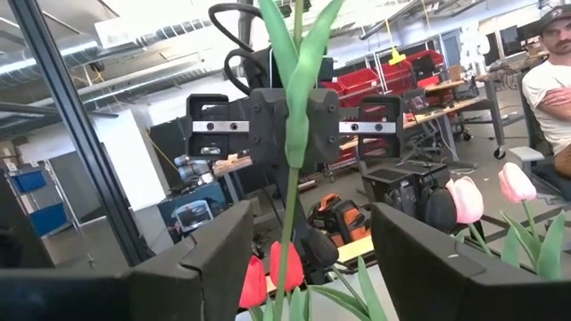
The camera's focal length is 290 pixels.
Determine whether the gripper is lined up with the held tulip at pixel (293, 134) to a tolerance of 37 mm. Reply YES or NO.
YES
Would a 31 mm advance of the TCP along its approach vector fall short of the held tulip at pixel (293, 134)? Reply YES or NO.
YES
